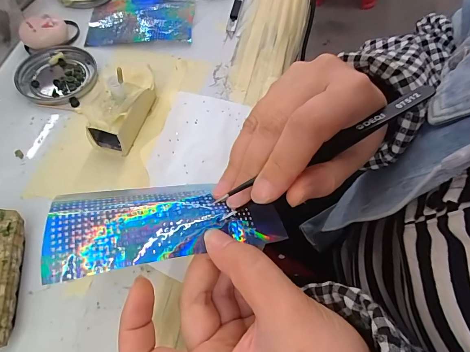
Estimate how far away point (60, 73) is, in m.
0.321
